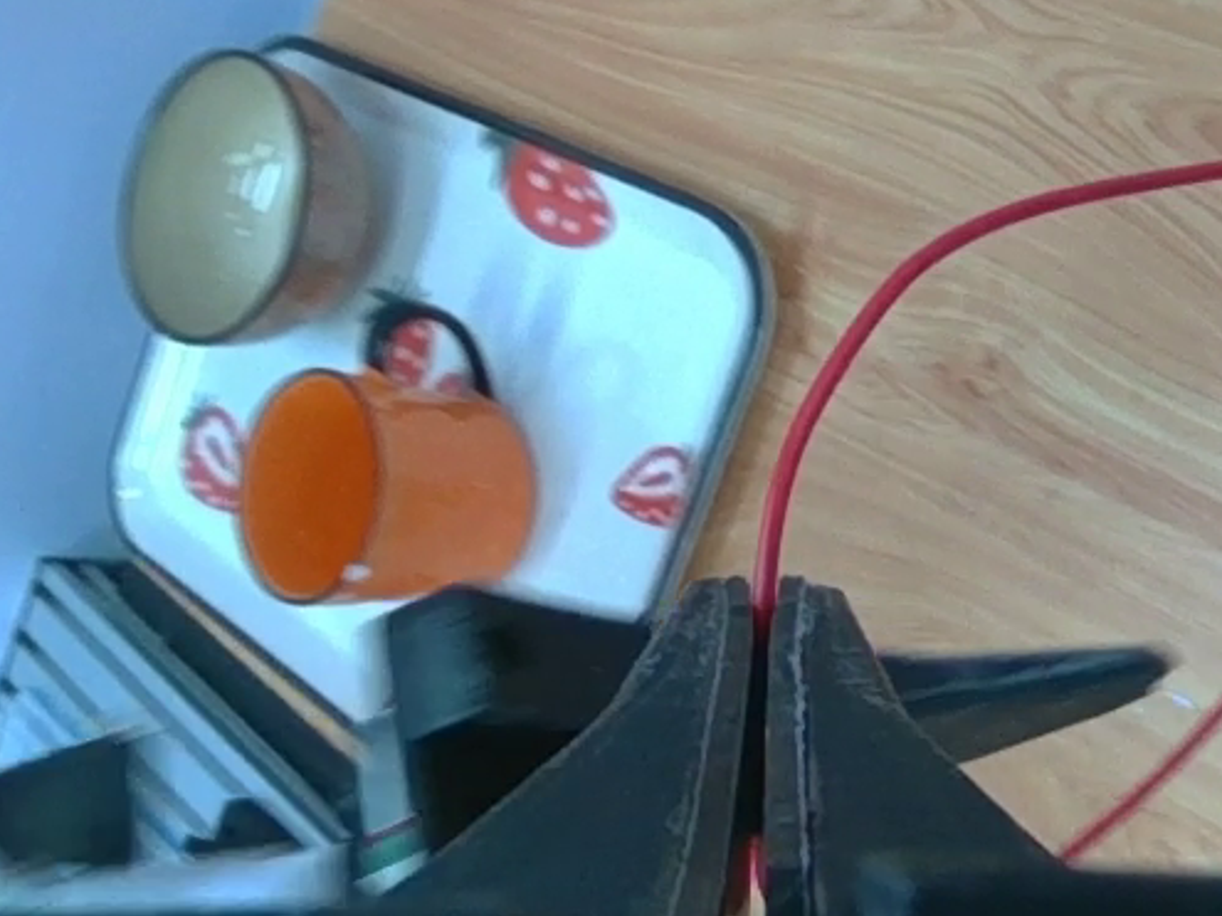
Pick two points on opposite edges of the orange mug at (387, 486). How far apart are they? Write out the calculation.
Real size ≈ 11.7 cm
Edges: (240, 486), (534, 486)
Size in the image = 534 − 240 = 294 px
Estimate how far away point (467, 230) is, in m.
0.689
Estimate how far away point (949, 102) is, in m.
0.557
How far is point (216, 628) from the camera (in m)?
0.792
